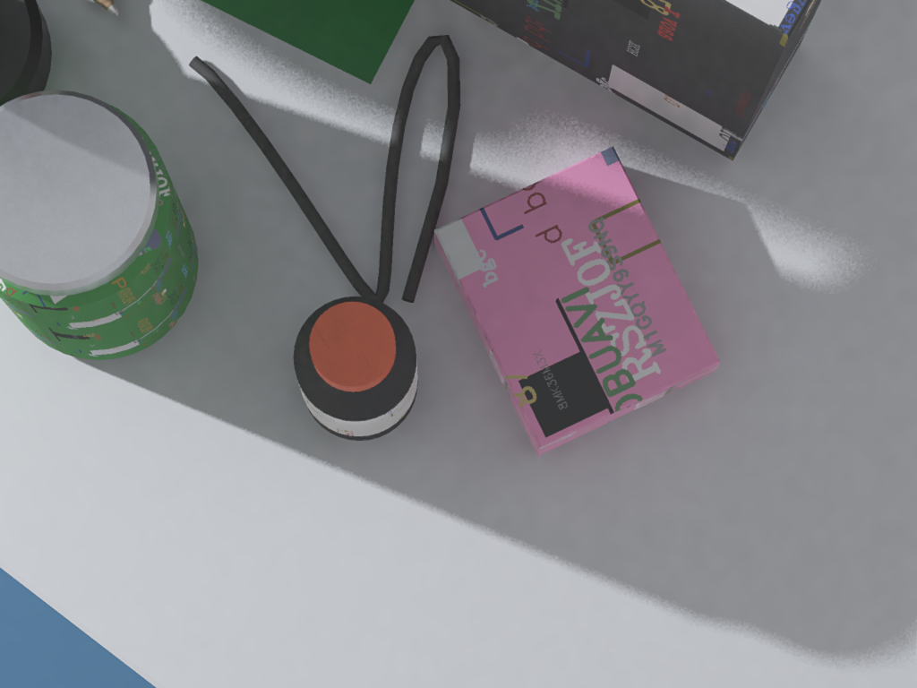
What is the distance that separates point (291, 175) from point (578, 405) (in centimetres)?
14.4

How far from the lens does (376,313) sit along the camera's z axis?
41.89 inches

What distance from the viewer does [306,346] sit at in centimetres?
108.2

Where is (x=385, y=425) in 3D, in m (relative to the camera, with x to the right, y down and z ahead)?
(-0.027, 0.030, 1.130)

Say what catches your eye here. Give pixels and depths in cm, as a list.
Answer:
- bottle (356, 367): 106.1 cm

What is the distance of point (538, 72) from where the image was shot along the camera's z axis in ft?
3.871

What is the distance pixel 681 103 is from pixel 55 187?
0.818ft

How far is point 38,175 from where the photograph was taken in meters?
1.021

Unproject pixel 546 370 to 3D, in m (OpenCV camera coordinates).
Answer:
(0.033, 0.010, 1.134)

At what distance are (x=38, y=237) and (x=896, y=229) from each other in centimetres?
34.5

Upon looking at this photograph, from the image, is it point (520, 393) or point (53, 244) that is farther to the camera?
point (520, 393)

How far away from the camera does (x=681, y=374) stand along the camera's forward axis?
3.720 feet

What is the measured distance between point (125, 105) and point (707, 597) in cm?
29.2

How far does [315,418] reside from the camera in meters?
1.151

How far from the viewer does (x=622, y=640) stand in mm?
1147

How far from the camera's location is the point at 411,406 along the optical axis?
1.153 metres

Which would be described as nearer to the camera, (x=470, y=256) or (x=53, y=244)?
(x=53, y=244)
